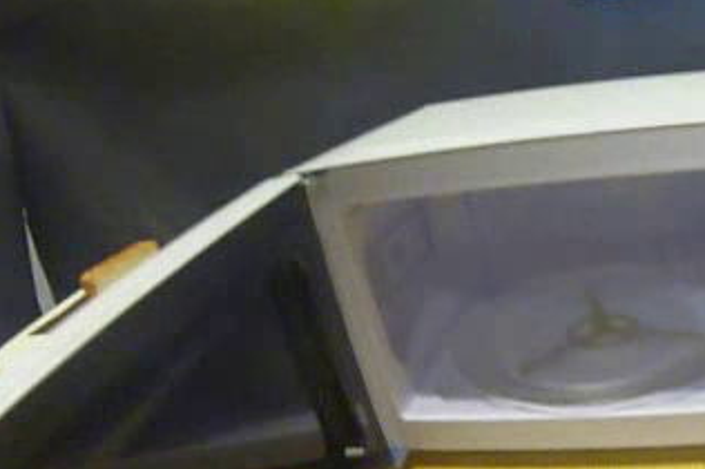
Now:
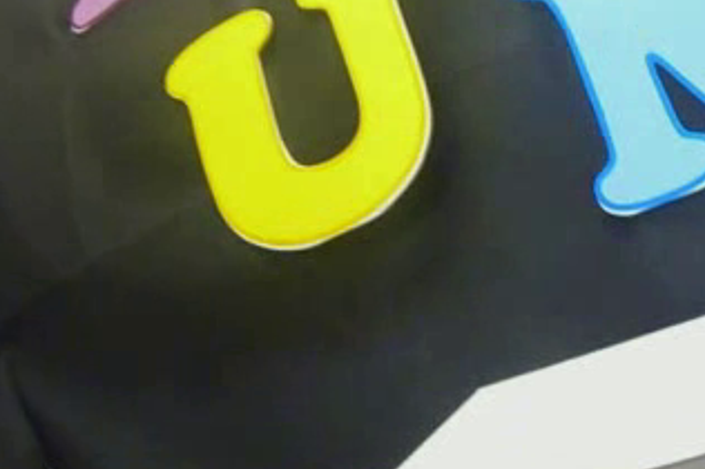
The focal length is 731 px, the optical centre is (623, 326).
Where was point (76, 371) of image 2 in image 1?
[63, 85]
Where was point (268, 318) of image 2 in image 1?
[250, 41]
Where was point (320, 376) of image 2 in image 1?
[285, 100]
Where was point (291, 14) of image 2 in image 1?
out of view
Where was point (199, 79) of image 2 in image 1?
out of view
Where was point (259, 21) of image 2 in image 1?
out of view
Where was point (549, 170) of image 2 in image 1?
out of view
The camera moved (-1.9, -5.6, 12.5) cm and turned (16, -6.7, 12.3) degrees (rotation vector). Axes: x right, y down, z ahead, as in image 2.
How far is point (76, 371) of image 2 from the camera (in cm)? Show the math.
Match in image 1: (63, 85)
Lens distortion: too large to triangulate
Depth by eye ≈ 69.9 cm
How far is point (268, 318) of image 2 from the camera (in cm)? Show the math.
Match in image 1: (250, 41)
Lens distortion: too large to triangulate
Depth by eye ≈ 67.3 cm
